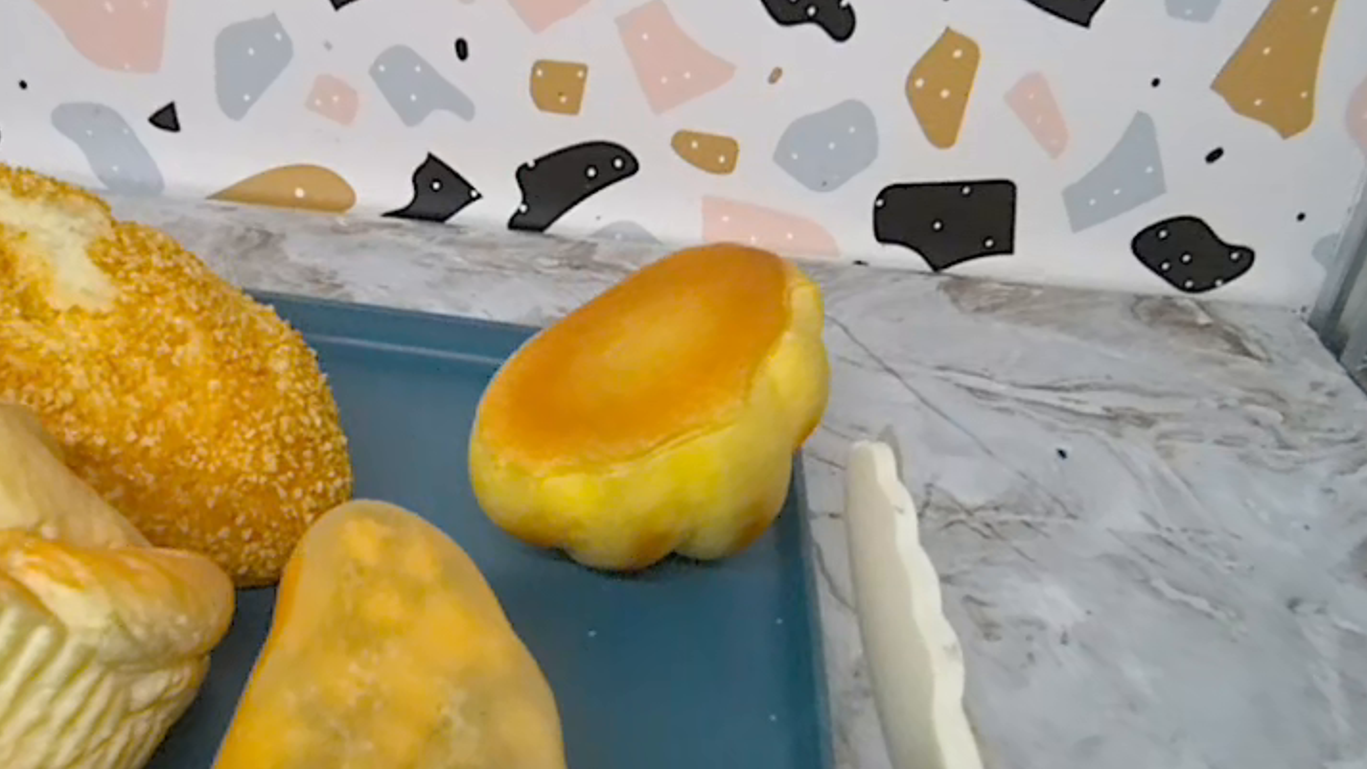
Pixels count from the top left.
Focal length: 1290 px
1. What width must the gripper clear to close on the round bun @ x=641, y=428? I need it in cm.
Around 7.0 centimeters.
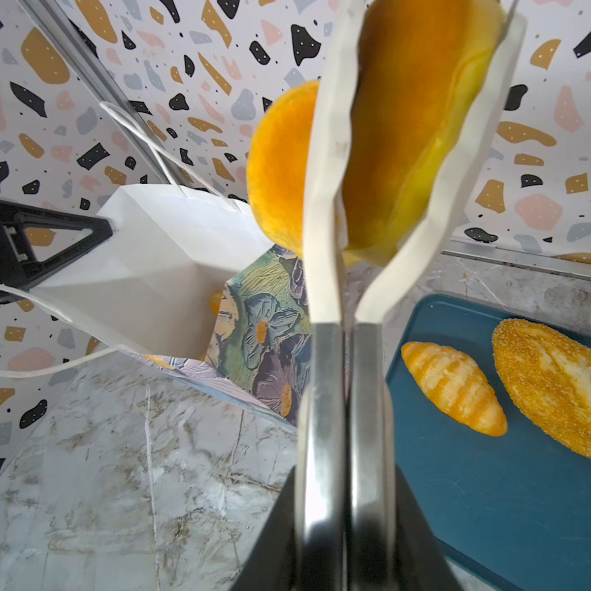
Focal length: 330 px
2. What width must the gripper clear to close on the striped croissant? I need it in cm.
Around 6.3 centimeters.
